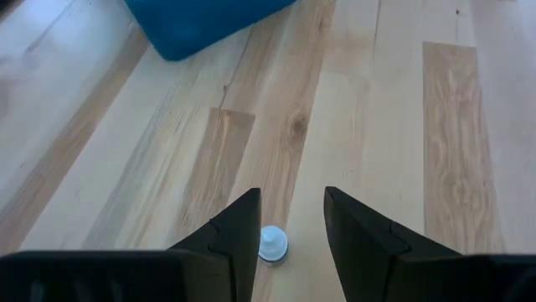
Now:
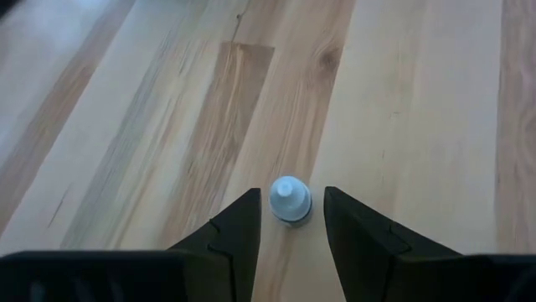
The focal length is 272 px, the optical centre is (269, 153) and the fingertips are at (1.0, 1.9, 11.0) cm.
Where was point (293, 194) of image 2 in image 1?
[274, 239]
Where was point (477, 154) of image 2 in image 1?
[411, 203]
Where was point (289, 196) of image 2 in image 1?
[271, 241]
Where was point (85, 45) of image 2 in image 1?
[84, 107]
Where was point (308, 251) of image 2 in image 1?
[287, 283]
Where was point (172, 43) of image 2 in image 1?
[167, 106]
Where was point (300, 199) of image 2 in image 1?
[279, 243]
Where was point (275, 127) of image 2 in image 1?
[256, 181]
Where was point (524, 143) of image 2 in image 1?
[442, 194]
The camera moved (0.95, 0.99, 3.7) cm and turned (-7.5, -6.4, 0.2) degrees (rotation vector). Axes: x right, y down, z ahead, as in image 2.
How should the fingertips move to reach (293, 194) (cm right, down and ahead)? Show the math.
Same point in image 1: (274, 239)
Lens distortion: small
Corrected for the turn = (274, 239) rotated by (7.5, 6.4, -0.2) degrees = (304, 202)
Disparity in x = 304 - 293 = 11 px
Pixels from centre = 304 - 269 = 35 px
Depth = (focal length * move right - pixels from centre * move ahead) / disparity = (272 * 0.95 - 35 * 3.7) / 11 = (258.4 - 129.5) / 11 = 128.9 / 11 = 11.7 cm
Right of the camera = (x - centre x) * depth / focal length = (293 - 269) * 11.7 / 272 = 1.0 cm
Down from the camera = (y - centre y) * depth / focal length = (194 - 153) * 11.7 / 272 = 1.8 cm
Offset = (right, down, depth) - fingertips = (1.0, 1.8, 11.7) - (1.0, 1.9, 11.0) = (0.0, -0.1, 0.7) cm
Would the fingertips close on that exact spot? maybe
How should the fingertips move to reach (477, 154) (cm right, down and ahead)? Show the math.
Same point in image 1: (411, 203)
Lens distortion: small, but the parallax is too slight for a reliable depth
Depth by eye ≈ 13.9 cm
Right of the camera ≈ 10.8 cm
Down from the camera ≈ 0.1 cm
Offset = (right, down, depth) - fingertips = (10.8, 0.1, 13.9) - (1.0, 1.9, 11.0) = (9.8, -1.8, 2.9) cm
Would the fingertips close on that exact spot? no
